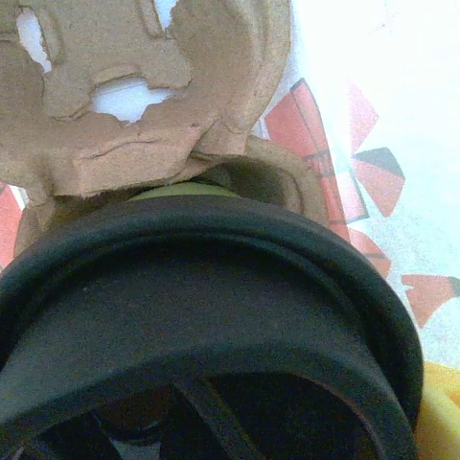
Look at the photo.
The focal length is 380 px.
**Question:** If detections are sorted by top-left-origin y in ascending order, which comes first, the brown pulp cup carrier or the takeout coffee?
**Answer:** The brown pulp cup carrier.

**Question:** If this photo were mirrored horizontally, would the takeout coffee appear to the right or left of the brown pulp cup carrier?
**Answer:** Left.

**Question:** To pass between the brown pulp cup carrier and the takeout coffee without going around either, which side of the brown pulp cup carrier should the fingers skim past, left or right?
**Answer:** Right.

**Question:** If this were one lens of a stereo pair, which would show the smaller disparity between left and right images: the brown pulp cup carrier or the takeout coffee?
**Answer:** The brown pulp cup carrier.

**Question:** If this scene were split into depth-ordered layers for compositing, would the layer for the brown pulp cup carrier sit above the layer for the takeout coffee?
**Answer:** No.

